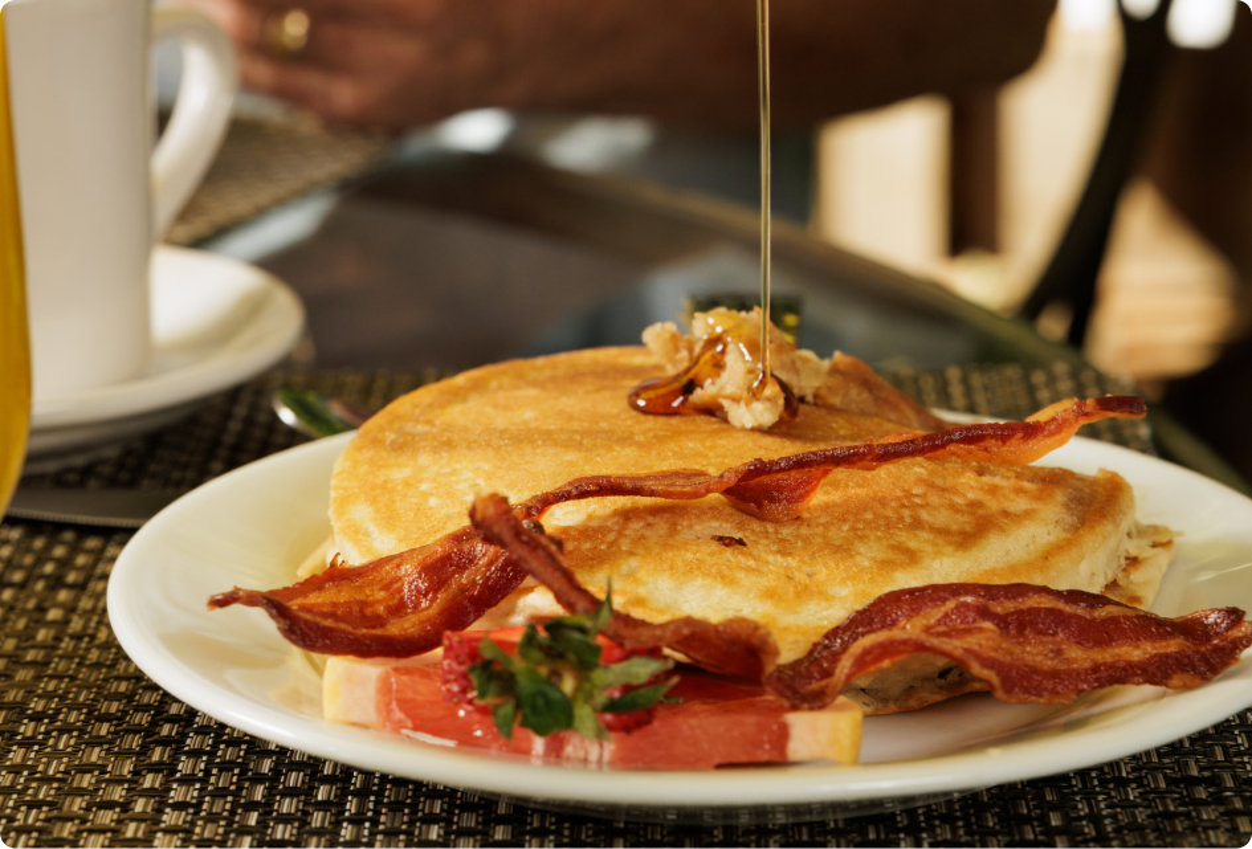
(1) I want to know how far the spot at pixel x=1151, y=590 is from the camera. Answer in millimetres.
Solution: 333
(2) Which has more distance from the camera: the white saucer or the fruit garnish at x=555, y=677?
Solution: white saucer
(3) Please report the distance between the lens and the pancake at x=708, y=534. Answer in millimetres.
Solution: 307
